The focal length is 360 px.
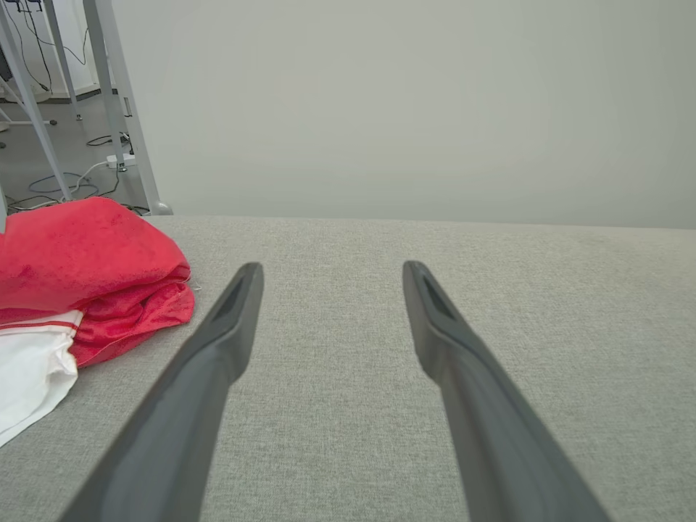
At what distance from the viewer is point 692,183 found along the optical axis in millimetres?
655

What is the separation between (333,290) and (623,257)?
1.133ft

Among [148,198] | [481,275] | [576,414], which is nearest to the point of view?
[576,414]

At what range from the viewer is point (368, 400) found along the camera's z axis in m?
0.247

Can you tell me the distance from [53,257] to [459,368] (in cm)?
28.0

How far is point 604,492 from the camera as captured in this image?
213mm

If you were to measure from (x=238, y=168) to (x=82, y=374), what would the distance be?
19.61 inches

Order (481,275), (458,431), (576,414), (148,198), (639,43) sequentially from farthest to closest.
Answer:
(148,198) → (639,43) → (481,275) → (576,414) → (458,431)

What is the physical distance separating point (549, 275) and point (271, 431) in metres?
0.312

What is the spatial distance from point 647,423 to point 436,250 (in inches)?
8.86

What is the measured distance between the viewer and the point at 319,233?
428 mm

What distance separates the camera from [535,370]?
0.275 metres

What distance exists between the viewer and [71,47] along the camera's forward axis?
2132 mm

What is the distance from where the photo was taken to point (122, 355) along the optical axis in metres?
0.260

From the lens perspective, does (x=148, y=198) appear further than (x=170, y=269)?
Yes

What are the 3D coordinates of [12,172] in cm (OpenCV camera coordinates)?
(-145.2, -38.4, 137.1)

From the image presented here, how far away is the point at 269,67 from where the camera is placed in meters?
0.558

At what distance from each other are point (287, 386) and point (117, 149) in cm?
166.7

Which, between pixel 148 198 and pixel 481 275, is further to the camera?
pixel 148 198

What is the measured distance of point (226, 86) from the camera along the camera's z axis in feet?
1.895

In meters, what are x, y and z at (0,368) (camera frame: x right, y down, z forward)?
(-0.241, 0.076, 0.222)

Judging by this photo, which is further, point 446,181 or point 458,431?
point 446,181

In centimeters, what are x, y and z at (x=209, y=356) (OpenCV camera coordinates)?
(-2.8, 2.0, 7.1)
